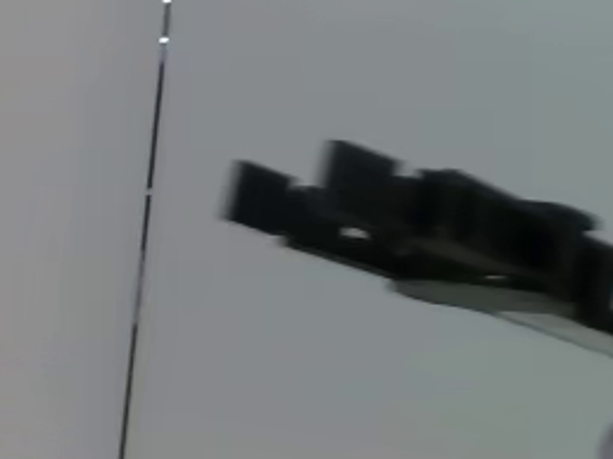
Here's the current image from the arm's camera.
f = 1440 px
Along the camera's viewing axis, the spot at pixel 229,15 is 87 centimetres out.
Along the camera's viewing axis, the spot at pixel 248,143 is 86 centimetres out.
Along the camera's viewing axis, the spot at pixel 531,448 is 80 centimetres out.
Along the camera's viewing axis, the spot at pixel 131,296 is 88 centimetres out.
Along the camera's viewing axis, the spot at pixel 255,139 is 86 centimetres out.
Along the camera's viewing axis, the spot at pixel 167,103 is 88 centimetres out.
